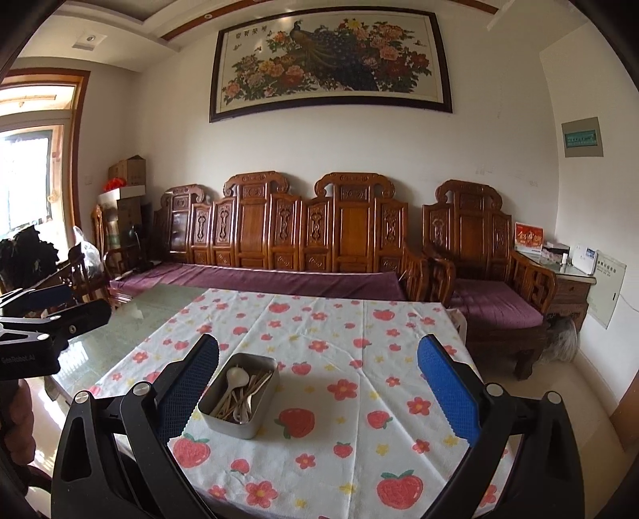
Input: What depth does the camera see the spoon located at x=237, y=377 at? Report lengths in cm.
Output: I'd estimate 50.3 cm.
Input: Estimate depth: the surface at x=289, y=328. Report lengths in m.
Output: Around 0.776 m.
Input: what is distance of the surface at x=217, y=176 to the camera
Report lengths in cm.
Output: 172.2 cm, roughly.
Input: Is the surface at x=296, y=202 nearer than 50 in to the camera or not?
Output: No.
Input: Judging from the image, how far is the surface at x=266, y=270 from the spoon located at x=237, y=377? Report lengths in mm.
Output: Estimated: 1152 mm.
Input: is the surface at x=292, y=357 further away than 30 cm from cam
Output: Yes.
